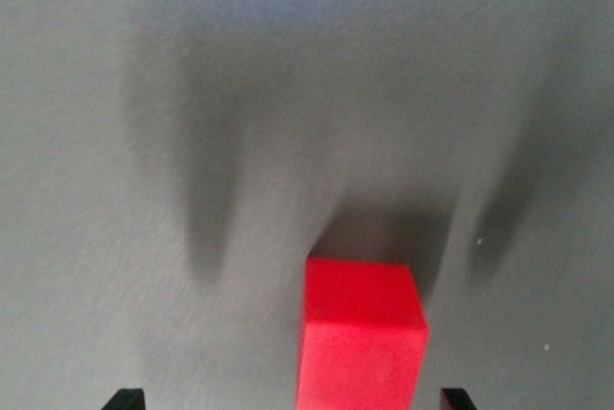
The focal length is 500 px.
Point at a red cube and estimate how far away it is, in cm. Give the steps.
Position in the image: (362, 326)
Opposite edges: (301, 335), (425, 344)
Span in pixels = √((425 − 301)² + (344 − 335)²) = 124 px
Physical span ≈ 3.5 cm
Distance = focal length × physical span / span in pixels = 500 × 3.5 / 124 = 14.1 cm
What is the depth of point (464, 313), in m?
0.18
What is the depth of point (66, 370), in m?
0.19
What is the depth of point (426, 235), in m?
0.17
